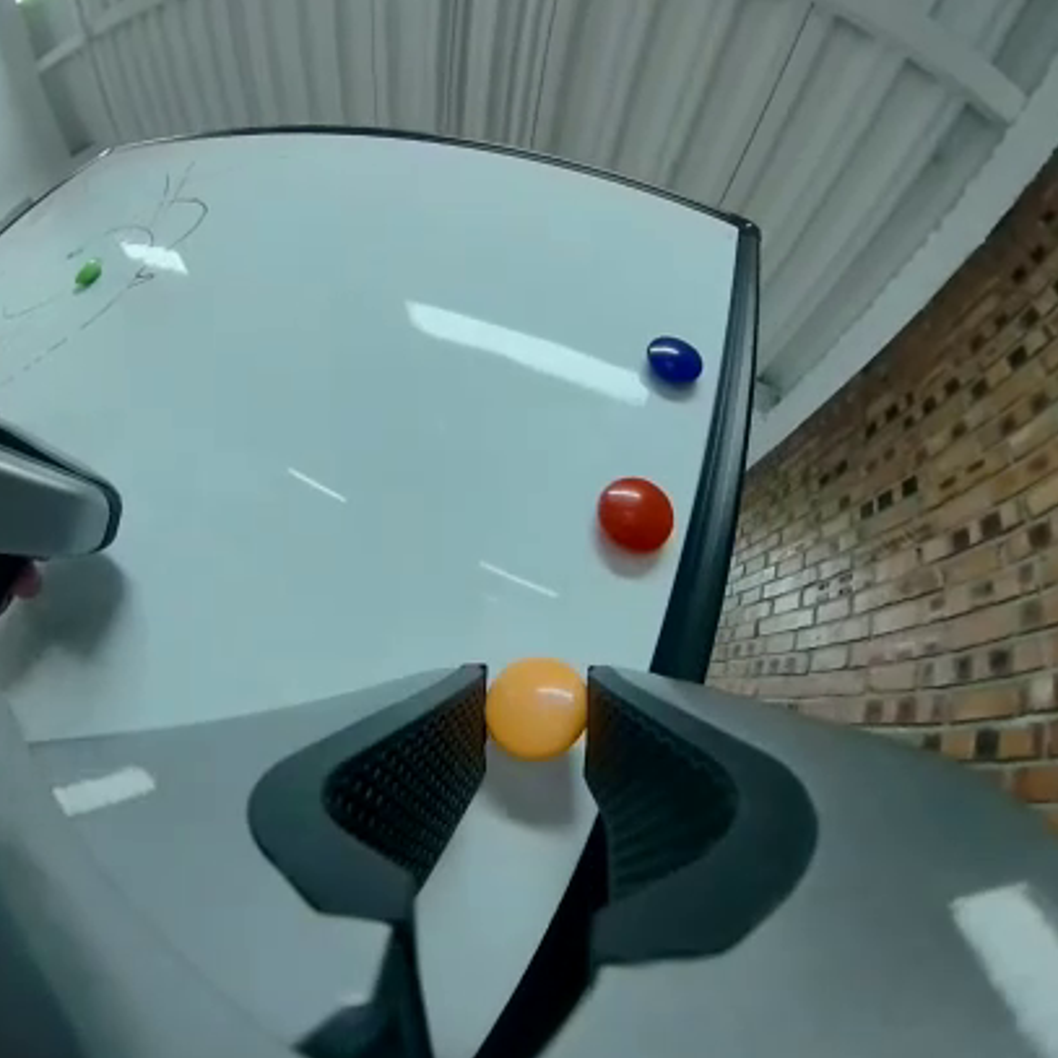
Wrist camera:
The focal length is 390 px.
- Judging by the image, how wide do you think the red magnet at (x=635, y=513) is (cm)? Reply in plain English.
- Width-wise, the red magnet at (x=635, y=513) comes in at 3.0cm.
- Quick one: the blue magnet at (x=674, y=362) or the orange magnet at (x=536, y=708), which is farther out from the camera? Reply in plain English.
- As for the orange magnet at (x=536, y=708) and the blue magnet at (x=674, y=362), the farther away is the blue magnet.
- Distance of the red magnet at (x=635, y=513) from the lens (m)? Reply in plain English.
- Relative to the camera, the red magnet at (x=635, y=513) sits at a depth of 0.142m.
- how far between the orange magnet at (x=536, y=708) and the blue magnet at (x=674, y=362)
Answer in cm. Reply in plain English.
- The estimated distance from the blue magnet at (x=674, y=362) to the orange magnet at (x=536, y=708) is 16.3cm.
